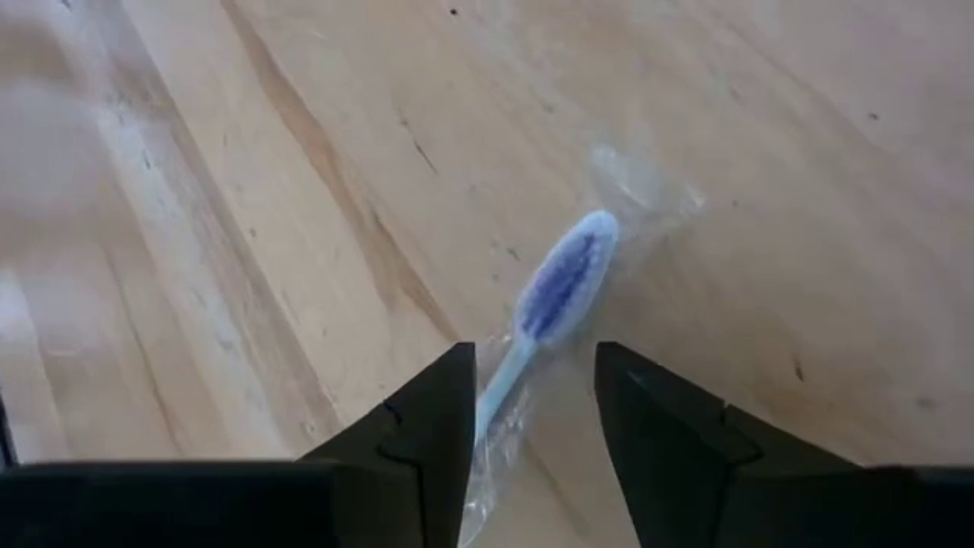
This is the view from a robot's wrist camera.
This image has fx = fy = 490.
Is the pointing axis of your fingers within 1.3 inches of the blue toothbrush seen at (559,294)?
yep
